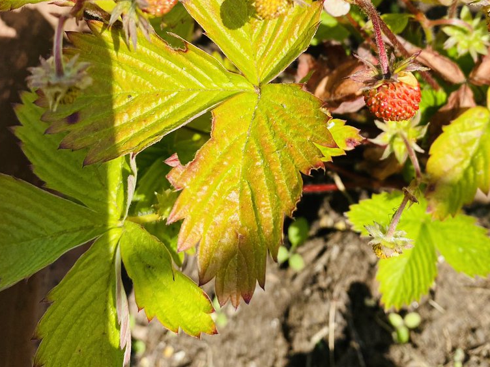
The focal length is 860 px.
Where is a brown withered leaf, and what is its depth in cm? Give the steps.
Pixel: (331, 79)
Edges: (309, 54), (359, 109)
Apparent size = sqrt((359 - 309)**2 + (109 - 54)**2) = 74 px
Real size ~ 1.9 cm
Distance from the camera = focal length * real size / apparent size = 860 * 1.9 / 74 = 22.1 cm
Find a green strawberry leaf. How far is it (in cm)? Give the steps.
Pixel: (247, 183)
Edges: (205, 282), (290, 86)
Apparent size = sqrt((290 - 205)**2 + (282 - 86)**2) = 214 px
Real size ~ 4.4 cm
Distance from the camera = focal length * real size / apparent size = 860 * 4.4 / 214 = 17.7 cm
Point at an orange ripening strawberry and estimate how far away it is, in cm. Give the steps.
Pixel: (394, 98)
Edges: (367, 106), (419, 90)
Apparent size = sqrt((419 - 367)**2 + (106 - 90)**2) = 54 px
Real size ~ 1.1 cm
Distance from the camera = focal length * real size / apparent size = 860 * 1.1 / 54 = 17.5 cm
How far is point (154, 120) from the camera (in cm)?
18.1
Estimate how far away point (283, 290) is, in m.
0.252
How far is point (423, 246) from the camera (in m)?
0.221
